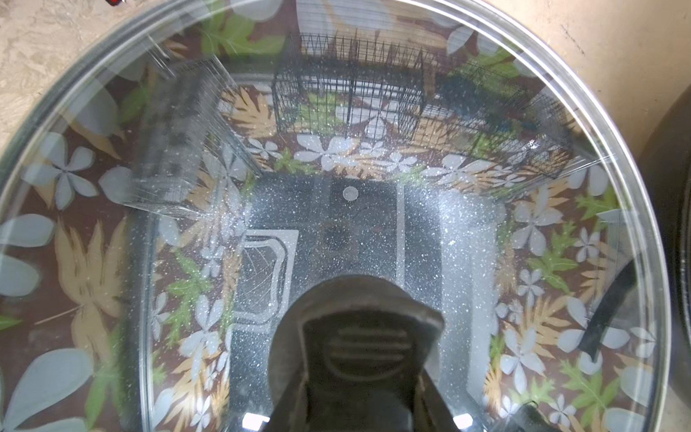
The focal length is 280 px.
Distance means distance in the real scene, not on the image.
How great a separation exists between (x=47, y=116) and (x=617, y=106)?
360mm

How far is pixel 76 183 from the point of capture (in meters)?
0.133

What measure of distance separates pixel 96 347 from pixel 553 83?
25.7 centimetres

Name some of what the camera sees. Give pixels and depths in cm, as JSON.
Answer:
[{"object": "black handle", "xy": [357, 321], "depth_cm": 7.1}]

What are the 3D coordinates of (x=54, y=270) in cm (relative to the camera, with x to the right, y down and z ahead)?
(-12.9, 2.3, 13.5)

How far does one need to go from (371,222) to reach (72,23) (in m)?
0.248

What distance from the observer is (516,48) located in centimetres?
12.4

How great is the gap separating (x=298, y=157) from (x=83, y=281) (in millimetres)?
135

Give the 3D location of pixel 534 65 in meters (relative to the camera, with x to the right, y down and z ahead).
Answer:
(0.087, -0.065, 0.126)

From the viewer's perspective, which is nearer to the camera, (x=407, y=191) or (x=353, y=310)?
(x=353, y=310)

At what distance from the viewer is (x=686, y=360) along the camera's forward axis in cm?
13.7

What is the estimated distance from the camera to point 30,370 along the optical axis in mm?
126

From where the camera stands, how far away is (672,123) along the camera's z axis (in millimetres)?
157

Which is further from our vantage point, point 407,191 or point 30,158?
point 407,191

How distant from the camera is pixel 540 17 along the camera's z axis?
0.727 ft

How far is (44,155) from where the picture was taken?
119 millimetres

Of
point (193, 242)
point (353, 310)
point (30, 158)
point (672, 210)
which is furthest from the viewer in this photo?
point (193, 242)

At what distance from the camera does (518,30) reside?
120 millimetres
